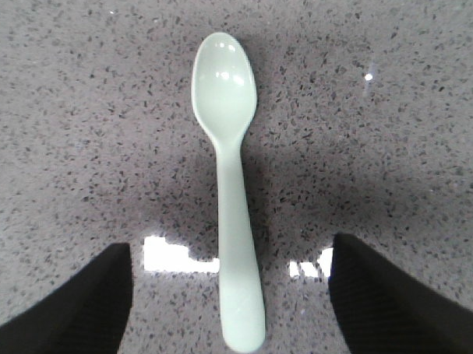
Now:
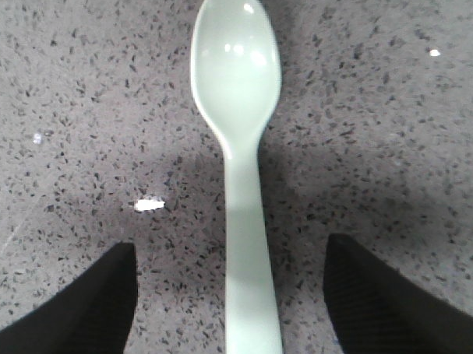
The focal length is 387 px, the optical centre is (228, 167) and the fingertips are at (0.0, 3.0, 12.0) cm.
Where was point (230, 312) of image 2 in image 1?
[222, 280]
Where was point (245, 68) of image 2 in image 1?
[230, 89]
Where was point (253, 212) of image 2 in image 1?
[239, 198]
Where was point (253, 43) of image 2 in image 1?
[236, 72]
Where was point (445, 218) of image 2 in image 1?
[383, 198]
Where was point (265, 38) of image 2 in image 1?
[244, 68]
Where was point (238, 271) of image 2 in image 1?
[228, 247]
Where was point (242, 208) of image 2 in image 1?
[230, 195]
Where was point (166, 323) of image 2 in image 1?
[173, 287]
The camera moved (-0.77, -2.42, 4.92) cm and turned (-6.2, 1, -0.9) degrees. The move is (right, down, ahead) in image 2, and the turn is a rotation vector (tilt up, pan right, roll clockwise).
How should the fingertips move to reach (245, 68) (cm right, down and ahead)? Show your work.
Match in image 1: (230, 89)
Lens distortion: small
Corrected for the turn = (230, 89) rotated by (6.2, -1, 0.9) degrees = (225, 44)
Shift in y = 44 - 68 = -24 px
Pixels from centre = 44 - 167 = -123 px
Depth = (focal length · move down - pixels from centre · move ahead) / shift = (387 · (-2.42) - (-123) · 4.92) / (-24) = (-936.54 - (-605.16)) / (-24) = -331.38 / (-24) = 13.8 cm
Right of the camera = (x - centre x) · depth / focal length = (245 - 228) · 13.8 / 387 = 0.6 cm
Down from the camera = (y - centre y) · depth / focal length = (68 - 167) · 13.8 / 387 = -3.5 cm
Offset = (right, down, depth) - fingertips = (0.6, -3.5, 13.8) - (0.0, 3.0, 12.0) = (0.6, -6.5, 1.8) cm
If I closed now, would that point be between the fingertips? no
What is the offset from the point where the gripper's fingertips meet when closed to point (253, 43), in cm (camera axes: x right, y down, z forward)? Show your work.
Match in image 1: (236, 72)
Lens distortion: small
Corrected for the turn = (236, 72) rotated by (6.2, -1, 0.9) degrees = (231, 26)
Shift in x = 231 - 253 = -22 px
Pixels from centre = 231 - 228 = 3 px
Depth = (focal length · move right - pixels from centre · move ahead) / shift = (387 · (-0.77) - 3 · 4.92) / (-22) = (-297.99 - 14.76) / (-22) = -312.75 / (-22) = 14.2 cm
Right of the camera = (x - centre x) · depth / focal length = (253 - 228) · 14.2 / 387 = 0.9 cm
Down from the camera = (y - centre y) · depth / focal length = (43 - 167) · 14.2 / 387 = -4.5 cm
Offset = (right, down, depth) - fingertips = (0.9, -4.5, 14.2) - (0.0, 3.0, 12.0) = (0.9, -7.5, 2.2) cm
If I closed now, would that point be between the fingertips? no
